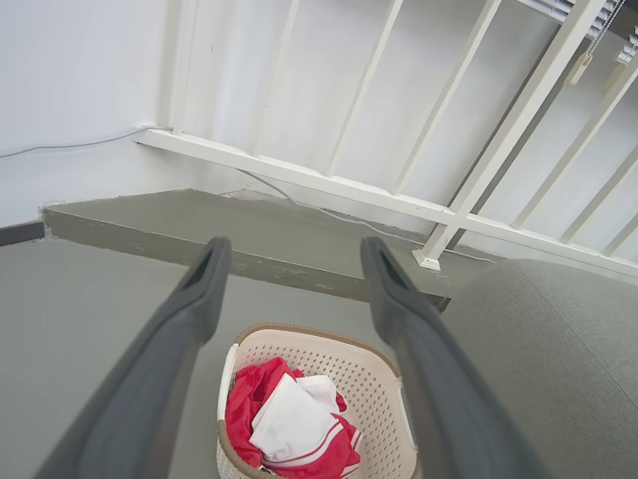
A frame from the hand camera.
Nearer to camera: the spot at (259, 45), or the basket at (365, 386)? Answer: The closer one is the basket at (365, 386).
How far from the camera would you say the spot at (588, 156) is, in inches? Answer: Maybe 37.2 in.
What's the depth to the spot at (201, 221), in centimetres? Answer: Roughly 77.3 cm.
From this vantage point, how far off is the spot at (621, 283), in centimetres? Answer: That's 62.7 cm.
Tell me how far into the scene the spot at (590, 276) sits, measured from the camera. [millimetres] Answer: It's 617 mm away.
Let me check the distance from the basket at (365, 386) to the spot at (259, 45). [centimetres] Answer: Just about 80.1 cm.
